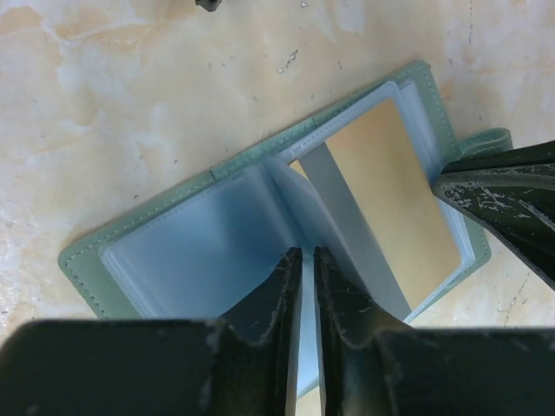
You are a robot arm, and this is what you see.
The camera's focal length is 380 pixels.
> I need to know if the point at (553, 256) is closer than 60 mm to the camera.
no
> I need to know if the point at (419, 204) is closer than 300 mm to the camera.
yes
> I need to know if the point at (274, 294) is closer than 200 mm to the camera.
yes
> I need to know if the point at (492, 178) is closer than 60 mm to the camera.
no
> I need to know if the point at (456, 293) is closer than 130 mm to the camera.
no
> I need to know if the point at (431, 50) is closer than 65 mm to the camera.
no
